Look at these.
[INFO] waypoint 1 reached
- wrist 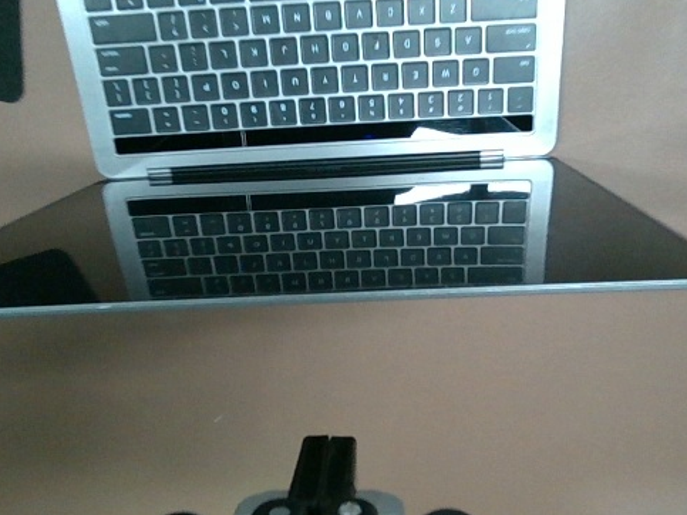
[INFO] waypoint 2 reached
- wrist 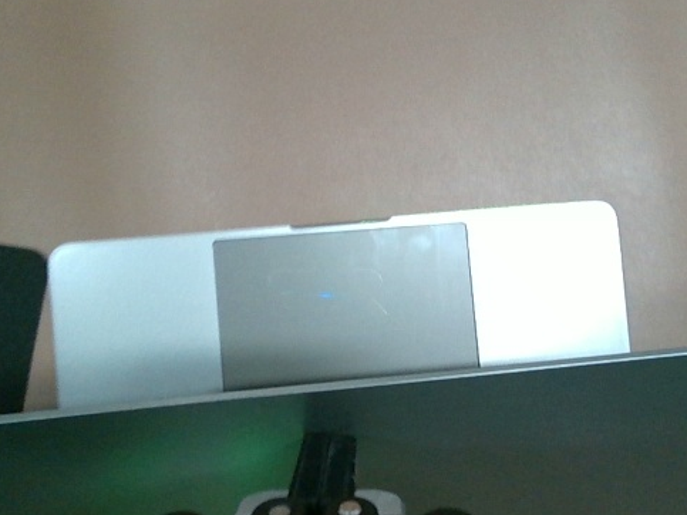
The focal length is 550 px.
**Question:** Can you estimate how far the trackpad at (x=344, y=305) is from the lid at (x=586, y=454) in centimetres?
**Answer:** 14.3 centimeters.

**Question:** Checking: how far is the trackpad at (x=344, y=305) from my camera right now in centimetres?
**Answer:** 29.2 centimeters.

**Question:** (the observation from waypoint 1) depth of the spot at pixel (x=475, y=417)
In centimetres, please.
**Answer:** 43.5 centimeters.

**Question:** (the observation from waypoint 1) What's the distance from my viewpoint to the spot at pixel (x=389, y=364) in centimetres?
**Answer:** 42.1 centimeters.

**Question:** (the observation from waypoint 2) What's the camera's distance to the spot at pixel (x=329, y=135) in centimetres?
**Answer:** 30.2 centimeters.

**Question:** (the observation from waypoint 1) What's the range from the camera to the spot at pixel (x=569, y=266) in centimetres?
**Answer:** 20.8 centimeters.

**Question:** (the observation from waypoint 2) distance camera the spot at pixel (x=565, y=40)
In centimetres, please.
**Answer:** 30.7 centimeters.

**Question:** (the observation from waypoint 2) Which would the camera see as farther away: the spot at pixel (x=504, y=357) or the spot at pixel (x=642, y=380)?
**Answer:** The spot at pixel (x=504, y=357).

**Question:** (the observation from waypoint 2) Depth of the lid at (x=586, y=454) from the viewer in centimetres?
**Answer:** 18.1 centimeters.

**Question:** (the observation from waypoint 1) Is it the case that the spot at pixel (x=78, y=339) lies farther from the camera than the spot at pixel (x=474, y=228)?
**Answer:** Yes.

